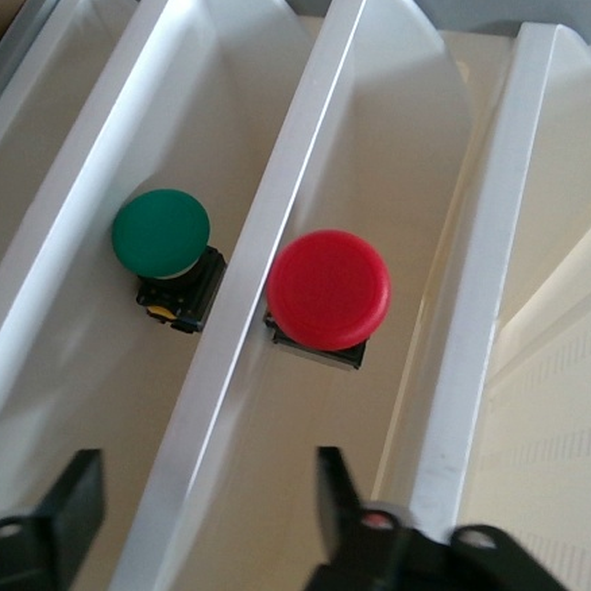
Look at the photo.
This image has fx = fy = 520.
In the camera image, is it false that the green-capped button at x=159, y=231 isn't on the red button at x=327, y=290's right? No
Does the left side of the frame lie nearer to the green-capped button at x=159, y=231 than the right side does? Yes
